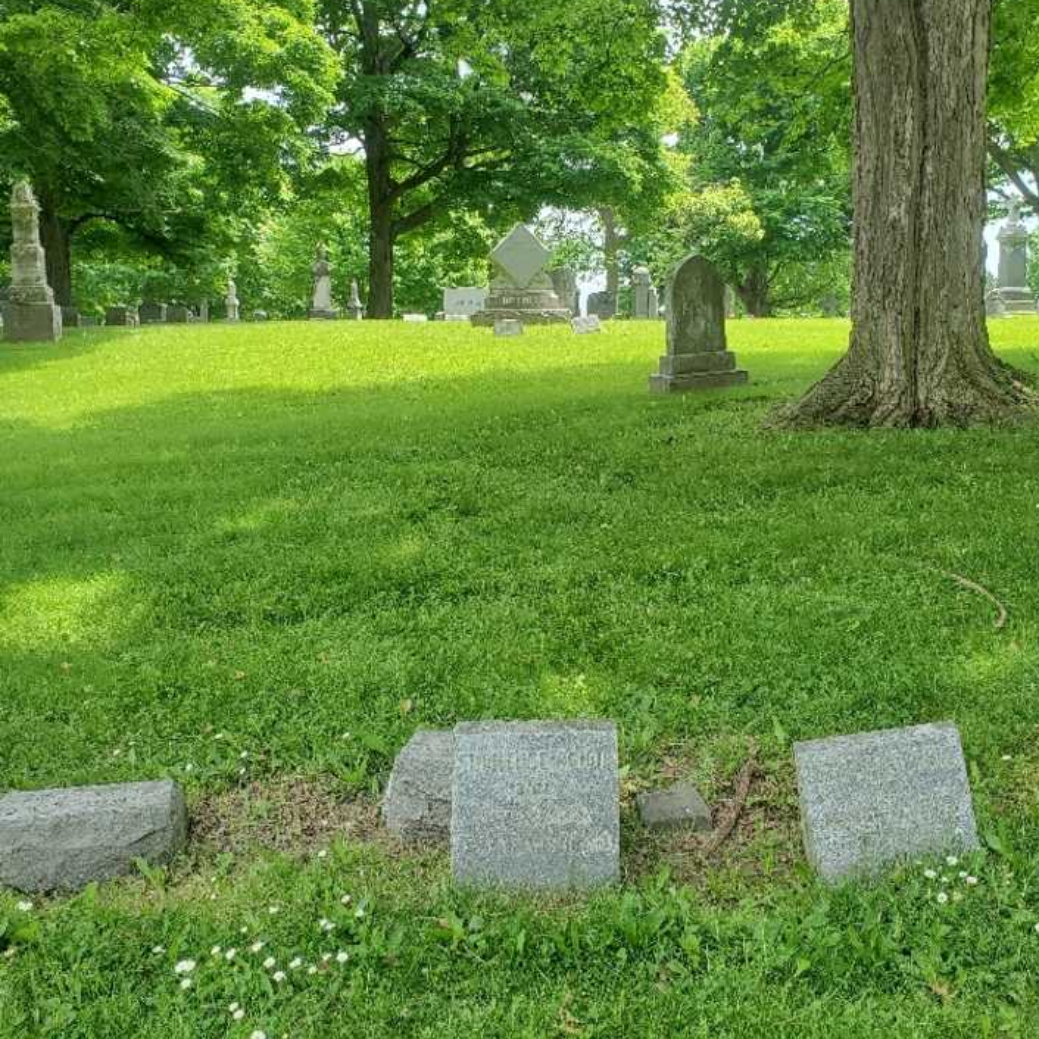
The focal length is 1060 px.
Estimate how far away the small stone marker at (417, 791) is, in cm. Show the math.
Opposite edges: (421, 729), (416, 840)
Real size across the view ≈ 35.9 cm
Size in pixels = √((421 - 416)² + (840 - 729)²) = 111 px
Depth = focal length · real size / size in pixels = 1060 · 35.9 / 111 = 342.8 cm
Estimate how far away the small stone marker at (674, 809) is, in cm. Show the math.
Opposite edges: (637, 810), (710, 808)
Real size across the view ≈ 23.5 cm
Size in pixels = √((710 - 637)² + (810 - 808)²) = 73 px
Depth = focal length · real size / size in pixels = 1060 · 23.5 / 73 = 341.2 cm
